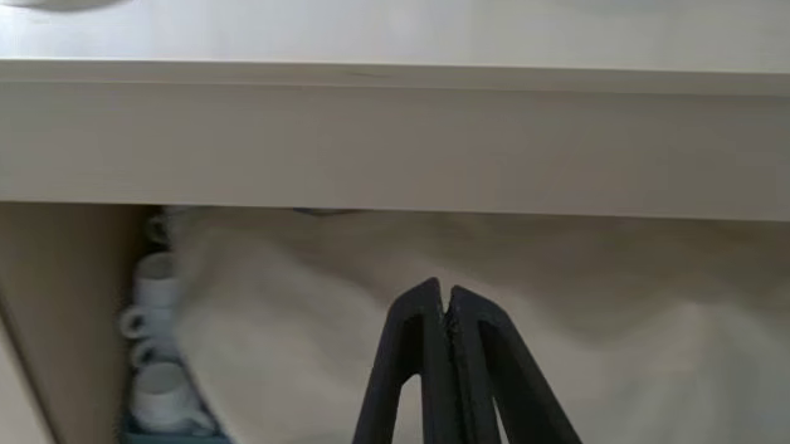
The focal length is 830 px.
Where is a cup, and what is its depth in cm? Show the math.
Pixel: (164, 404)
Edges: (172, 362), (172, 433)
Size in the image = 433 − 362 = 71 px
Physical size ≈ 7.5 cm
Distance from the camera = focal length × physical size / size in the image = 830 × 7.5 / 71 = 87.7 cm
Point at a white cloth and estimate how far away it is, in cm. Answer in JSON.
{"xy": [706, 328], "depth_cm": 73.7}
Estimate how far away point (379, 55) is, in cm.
48.8
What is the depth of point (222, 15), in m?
0.541
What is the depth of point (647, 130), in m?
0.498
